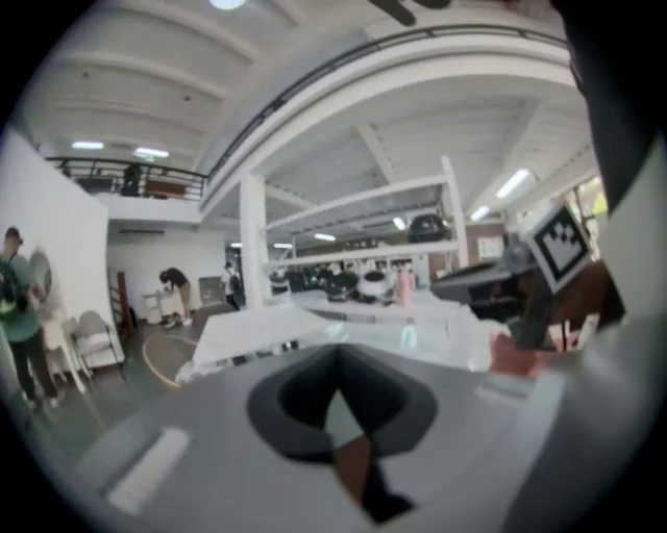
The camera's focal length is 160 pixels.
| closest to lens, the spot at (246, 188) or the spot at (235, 344) | the spot at (235, 344) |
| which nearer the spot at (268, 165) or the spot at (345, 125) | the spot at (345, 125) |
| dist the spot at (268, 165) to the spot at (412, 131) | 1.825 m |
